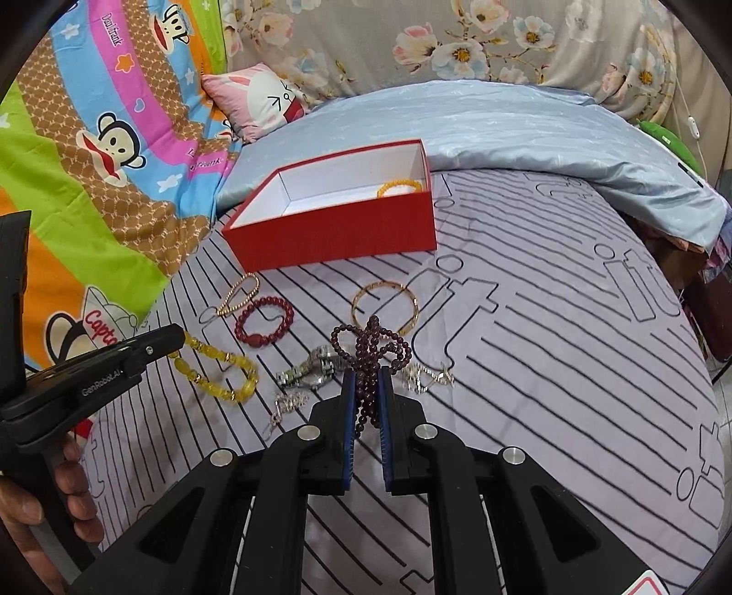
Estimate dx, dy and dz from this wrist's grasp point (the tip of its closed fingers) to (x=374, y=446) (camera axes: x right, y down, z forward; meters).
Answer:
(0.004, 0.052, 0.037)

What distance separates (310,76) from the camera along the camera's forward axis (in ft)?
2.843

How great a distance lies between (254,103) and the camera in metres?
0.745

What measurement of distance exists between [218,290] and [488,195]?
0.361 m

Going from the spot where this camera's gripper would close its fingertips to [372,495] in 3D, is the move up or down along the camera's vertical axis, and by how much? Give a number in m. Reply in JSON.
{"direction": "down", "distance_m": 0.076}

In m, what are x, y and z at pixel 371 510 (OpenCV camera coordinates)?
(0.002, 0.120, 0.138)

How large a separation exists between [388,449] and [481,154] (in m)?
0.426

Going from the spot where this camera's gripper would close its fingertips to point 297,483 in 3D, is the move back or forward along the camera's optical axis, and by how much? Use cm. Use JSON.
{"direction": "back", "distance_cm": 7.4}

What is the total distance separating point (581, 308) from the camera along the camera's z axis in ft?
0.610

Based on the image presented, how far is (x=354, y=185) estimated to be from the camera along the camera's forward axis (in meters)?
0.408

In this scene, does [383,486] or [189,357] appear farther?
[189,357]

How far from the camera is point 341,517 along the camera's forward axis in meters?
0.138

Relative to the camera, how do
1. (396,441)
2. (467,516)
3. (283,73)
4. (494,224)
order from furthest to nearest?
(283,73), (494,224), (396,441), (467,516)

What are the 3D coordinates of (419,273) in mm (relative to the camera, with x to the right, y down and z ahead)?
(48, -32, 256)

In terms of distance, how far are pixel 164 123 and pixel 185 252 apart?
0.424m

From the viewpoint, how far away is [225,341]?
0.843ft

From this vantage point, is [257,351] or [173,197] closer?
[257,351]

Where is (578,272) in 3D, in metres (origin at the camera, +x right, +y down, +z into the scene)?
(0.196, -0.033, 0.210)

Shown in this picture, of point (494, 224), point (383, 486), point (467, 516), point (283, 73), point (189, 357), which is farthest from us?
point (283, 73)

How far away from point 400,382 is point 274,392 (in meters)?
0.099

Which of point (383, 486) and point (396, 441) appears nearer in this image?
point (396, 441)

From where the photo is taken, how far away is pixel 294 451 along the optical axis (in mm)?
65

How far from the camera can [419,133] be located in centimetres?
45.8

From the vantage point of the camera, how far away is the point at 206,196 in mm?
483

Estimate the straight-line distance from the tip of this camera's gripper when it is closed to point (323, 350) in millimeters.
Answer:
82

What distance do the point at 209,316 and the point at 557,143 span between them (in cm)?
60.3

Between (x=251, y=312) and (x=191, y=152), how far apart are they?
585 millimetres
